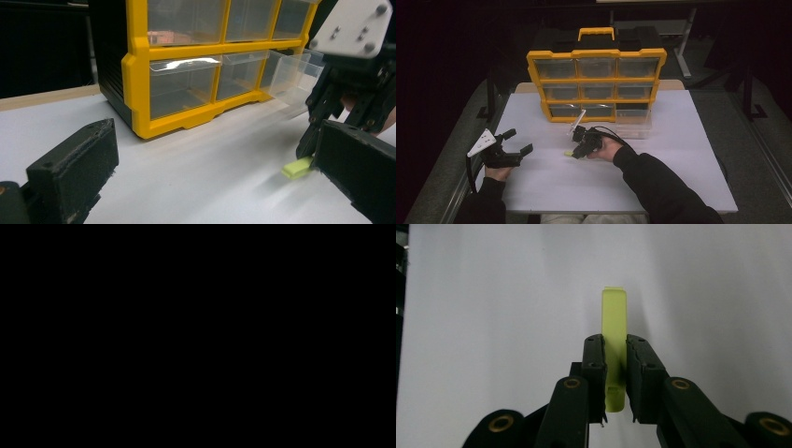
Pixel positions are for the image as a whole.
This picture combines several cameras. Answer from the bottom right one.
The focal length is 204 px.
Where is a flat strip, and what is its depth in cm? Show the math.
Location: (614, 354)
Edges: (614, 286), (614, 412)
Span in pixels = 412 - 286 = 126 px
Real span ≈ 5.5 cm
Distance = focal length * real span / span in pixels = 204 * 5.5 / 126 = 8.9 cm
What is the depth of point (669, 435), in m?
0.065
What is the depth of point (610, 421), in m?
0.128
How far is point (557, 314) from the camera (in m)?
0.153
